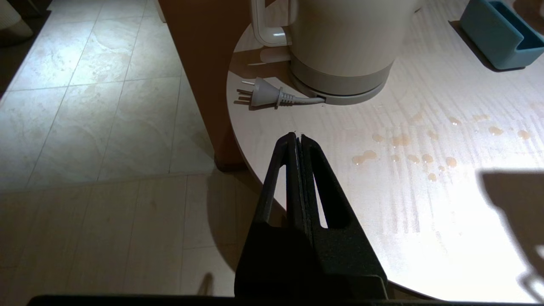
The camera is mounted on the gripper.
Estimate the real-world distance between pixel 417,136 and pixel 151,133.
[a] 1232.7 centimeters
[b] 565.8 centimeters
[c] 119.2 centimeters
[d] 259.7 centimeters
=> c
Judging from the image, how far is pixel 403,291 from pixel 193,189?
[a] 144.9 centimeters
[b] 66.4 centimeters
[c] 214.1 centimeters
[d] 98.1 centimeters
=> d
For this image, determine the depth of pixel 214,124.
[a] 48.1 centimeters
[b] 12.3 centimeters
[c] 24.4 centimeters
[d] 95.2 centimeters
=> d
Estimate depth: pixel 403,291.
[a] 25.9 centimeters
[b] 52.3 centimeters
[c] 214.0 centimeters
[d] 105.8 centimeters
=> a
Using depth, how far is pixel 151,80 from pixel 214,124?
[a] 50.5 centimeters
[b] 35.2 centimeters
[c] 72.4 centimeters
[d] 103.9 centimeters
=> c
